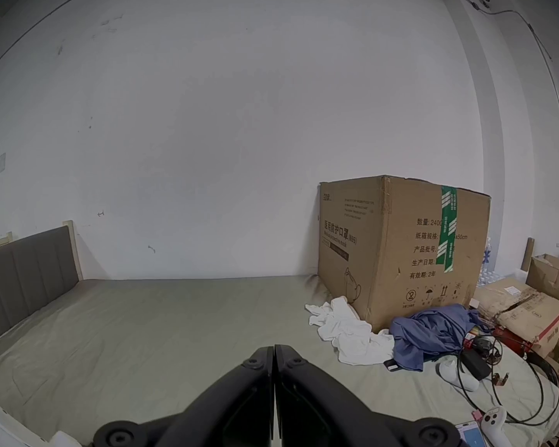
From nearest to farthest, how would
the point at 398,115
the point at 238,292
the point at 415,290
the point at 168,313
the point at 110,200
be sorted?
the point at 415,290 < the point at 168,313 < the point at 238,292 < the point at 110,200 < the point at 398,115

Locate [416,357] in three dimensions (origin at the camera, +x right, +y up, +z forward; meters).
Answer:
(0.389, -0.359, 0.458)

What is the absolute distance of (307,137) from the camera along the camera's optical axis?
1.105 m

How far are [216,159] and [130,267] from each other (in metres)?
0.794

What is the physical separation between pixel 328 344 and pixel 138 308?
2.473ft

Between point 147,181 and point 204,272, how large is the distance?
23.29 inches

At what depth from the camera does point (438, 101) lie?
1.134 m

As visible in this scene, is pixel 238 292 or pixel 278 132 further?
pixel 278 132

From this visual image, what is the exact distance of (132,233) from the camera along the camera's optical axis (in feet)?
3.487

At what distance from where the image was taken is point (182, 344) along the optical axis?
21.94 inches

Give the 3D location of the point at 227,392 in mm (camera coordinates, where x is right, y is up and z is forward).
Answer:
(-18, -56, 58)

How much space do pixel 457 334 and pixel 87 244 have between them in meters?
1.846

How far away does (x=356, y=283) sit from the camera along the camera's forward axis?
0.698 m

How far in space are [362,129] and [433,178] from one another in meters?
0.579

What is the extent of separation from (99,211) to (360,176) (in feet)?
4.961

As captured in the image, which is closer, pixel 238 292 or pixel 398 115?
pixel 238 292

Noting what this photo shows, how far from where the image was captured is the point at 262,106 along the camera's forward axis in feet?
3.480

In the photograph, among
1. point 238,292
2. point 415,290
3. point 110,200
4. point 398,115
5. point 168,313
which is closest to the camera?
point 415,290

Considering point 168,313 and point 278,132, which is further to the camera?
point 278,132

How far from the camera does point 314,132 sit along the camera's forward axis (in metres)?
1.106

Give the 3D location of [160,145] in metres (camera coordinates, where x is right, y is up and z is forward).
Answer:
(-0.623, 0.428, 1.027)

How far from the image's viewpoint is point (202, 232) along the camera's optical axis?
111.0cm

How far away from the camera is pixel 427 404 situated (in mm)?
303
